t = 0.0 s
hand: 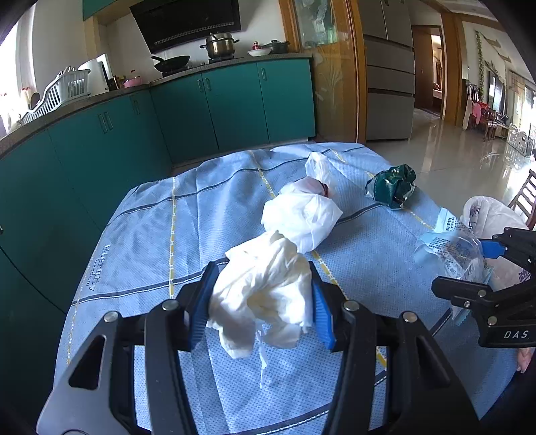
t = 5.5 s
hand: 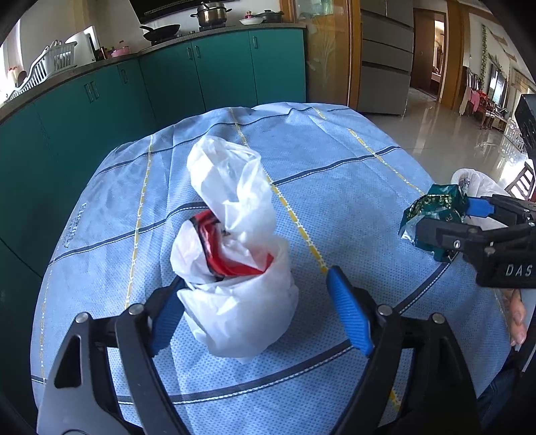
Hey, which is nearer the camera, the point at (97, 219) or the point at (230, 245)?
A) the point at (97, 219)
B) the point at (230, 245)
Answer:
B) the point at (230, 245)
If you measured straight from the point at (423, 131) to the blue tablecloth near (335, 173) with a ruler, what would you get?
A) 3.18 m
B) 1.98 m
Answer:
B) 1.98 m
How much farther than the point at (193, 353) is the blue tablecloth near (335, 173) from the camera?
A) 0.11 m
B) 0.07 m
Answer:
A) 0.11 m
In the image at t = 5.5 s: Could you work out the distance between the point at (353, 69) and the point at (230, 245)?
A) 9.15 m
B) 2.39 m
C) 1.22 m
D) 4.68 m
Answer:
C) 1.22 m
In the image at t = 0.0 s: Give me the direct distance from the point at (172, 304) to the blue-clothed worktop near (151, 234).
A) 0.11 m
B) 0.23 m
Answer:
B) 0.23 m
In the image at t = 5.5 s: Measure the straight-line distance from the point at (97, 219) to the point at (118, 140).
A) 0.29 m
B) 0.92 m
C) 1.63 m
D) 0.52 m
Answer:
B) 0.92 m
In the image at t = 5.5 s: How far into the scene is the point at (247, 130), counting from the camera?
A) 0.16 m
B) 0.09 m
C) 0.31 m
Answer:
C) 0.31 m
